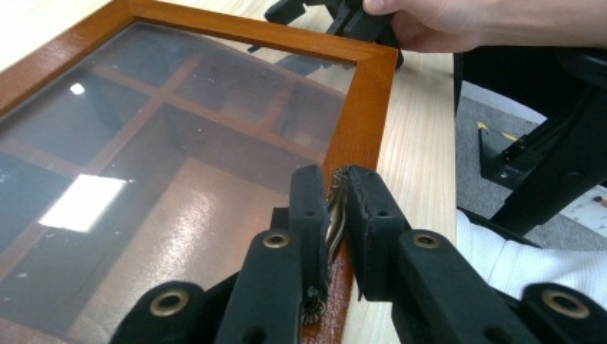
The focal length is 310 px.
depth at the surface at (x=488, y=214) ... 50.5 inches
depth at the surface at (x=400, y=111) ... 12.7 inches
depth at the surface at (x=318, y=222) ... 3.1 inches
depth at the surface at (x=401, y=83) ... 13.8 inches
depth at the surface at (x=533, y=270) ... 12.7 inches
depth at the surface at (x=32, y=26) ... 10.4 inches
